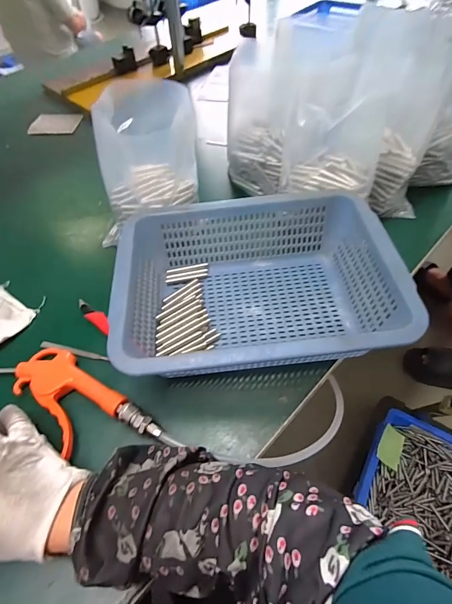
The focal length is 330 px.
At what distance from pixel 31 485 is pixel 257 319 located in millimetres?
285

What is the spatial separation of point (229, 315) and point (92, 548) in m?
0.272

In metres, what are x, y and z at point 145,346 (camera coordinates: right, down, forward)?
(-0.089, 0.049, 0.366)

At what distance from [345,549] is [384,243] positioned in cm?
28.9

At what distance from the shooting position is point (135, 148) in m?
0.478

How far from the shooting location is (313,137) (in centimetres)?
51.9

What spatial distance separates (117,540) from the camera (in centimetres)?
25.6

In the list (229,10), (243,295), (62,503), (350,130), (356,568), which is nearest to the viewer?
(356,568)

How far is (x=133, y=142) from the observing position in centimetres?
47.4

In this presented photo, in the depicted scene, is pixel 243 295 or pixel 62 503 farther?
pixel 243 295

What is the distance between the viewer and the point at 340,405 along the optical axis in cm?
42.0

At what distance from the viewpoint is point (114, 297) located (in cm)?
34.5

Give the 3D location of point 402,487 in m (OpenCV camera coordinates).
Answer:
(0.443, 0.463, 0.835)

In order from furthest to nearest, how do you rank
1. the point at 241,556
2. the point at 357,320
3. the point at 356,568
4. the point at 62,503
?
the point at 357,320 → the point at 62,503 → the point at 241,556 → the point at 356,568

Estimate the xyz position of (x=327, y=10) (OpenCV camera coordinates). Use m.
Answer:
(0.301, -0.861, 0.986)

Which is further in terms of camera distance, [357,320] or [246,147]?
[246,147]

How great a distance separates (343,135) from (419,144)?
109 millimetres

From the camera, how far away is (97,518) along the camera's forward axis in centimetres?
26.2

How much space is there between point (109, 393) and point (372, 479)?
76.0 cm

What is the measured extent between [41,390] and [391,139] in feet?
1.912

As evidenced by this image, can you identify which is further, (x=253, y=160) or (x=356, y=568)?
(x=253, y=160)

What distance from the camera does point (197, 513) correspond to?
259 mm

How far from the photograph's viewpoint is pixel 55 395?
371 mm
